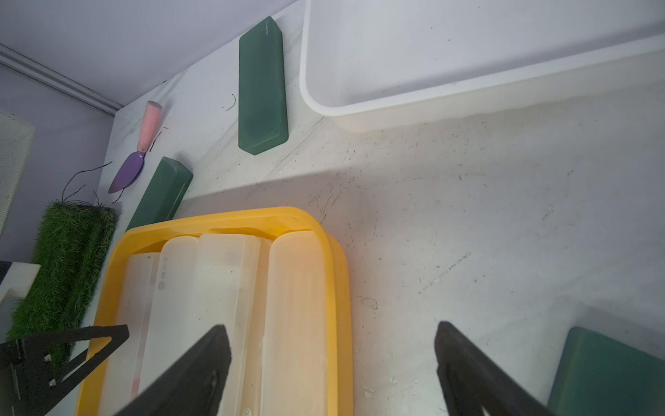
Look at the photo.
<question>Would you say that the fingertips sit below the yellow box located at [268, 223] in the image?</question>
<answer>yes</answer>
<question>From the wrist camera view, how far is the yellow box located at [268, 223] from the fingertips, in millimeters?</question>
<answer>about 154 mm</answer>
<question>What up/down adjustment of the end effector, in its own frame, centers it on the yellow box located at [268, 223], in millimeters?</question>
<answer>33 mm down</answer>
